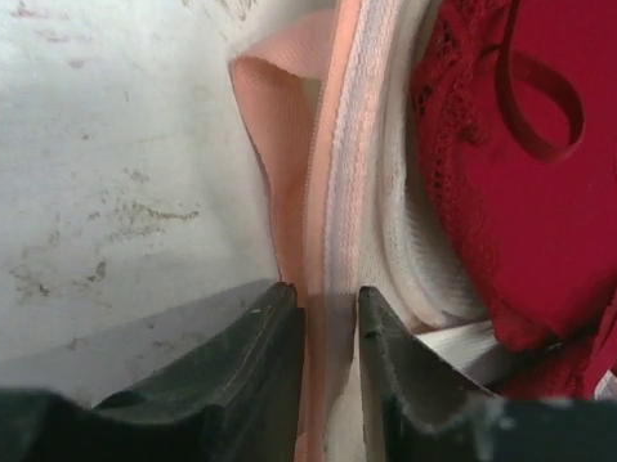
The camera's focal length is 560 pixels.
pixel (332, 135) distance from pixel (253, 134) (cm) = 2.8
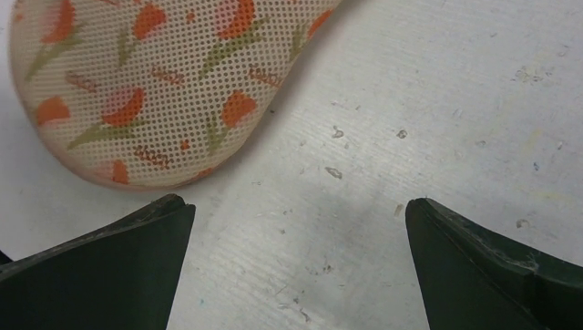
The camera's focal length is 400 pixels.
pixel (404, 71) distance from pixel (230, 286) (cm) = 16.4
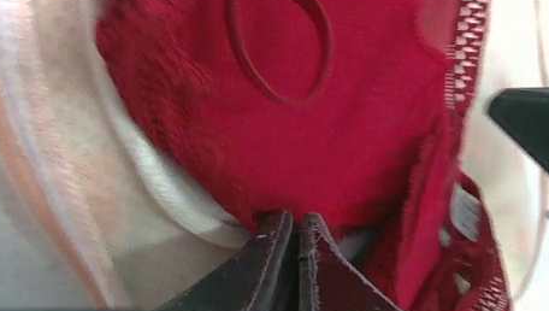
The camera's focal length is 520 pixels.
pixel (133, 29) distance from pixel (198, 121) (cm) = 2.7
